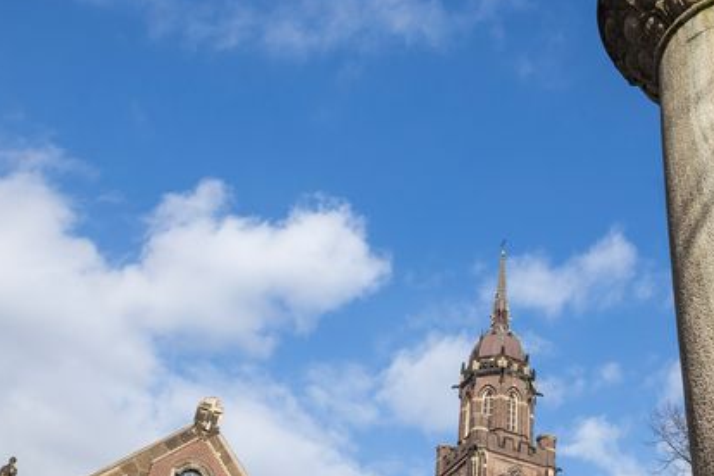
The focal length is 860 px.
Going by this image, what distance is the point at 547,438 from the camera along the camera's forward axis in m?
59.2

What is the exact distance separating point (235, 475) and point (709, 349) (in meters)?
31.2

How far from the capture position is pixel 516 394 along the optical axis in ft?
202

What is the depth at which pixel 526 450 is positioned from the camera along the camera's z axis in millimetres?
58439

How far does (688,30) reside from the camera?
3.78 meters

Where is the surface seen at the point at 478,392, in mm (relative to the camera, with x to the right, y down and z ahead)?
(9160, 11455, 62073)

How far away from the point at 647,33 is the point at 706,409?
209 cm

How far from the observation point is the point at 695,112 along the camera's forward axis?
341cm

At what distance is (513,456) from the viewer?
57.6m

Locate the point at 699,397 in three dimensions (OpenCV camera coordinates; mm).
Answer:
(1165, 541, 2753)

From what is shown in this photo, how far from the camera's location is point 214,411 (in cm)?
3358

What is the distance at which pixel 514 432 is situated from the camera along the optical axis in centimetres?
5947

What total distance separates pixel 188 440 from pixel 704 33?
30956 millimetres

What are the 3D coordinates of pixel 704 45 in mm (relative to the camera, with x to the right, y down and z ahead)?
(1525, -839, 3617)

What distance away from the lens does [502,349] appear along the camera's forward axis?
65193 millimetres
